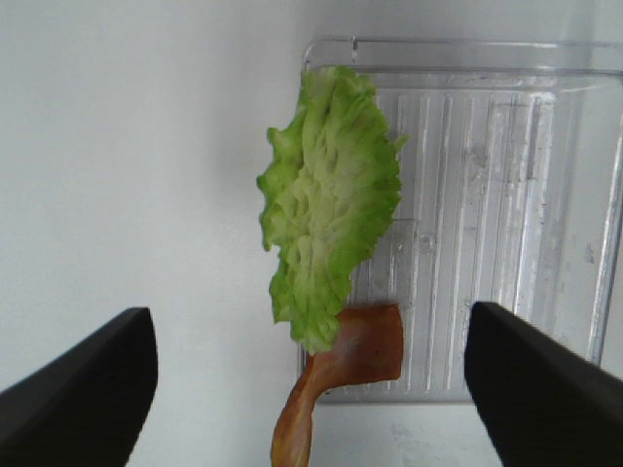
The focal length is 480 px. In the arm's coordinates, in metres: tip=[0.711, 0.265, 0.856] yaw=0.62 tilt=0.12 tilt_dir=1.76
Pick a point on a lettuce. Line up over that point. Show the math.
Lettuce: at (331, 203)
Where the gripper would land: (300, 267)
Gap right in the image ≈ 0.015 m
Gap up in the image ≈ 0.011 m
Image right, in the arm's axes = (cos(yaw), sin(yaw)) = (cos(0.62), sin(0.62)) = (0.814, 0.581)
Image up, in the arm's axes = (-sin(yaw), cos(yaw)) = (-0.581, 0.814)
Move = gap right × image right + gap up × image up = 0.015 × (0.814, 0.581) + 0.011 × (-0.581, 0.814) = (0.006, 0.018) m
Target = tip + move = (0.711, 0.265) + (0.006, 0.018) = (0.717, 0.283) m
Length of the move = √(0.006² + 0.018²) = 0.019 m
Lined up before moving (within 0.02 m)? 0.019 < 0.02, so yes
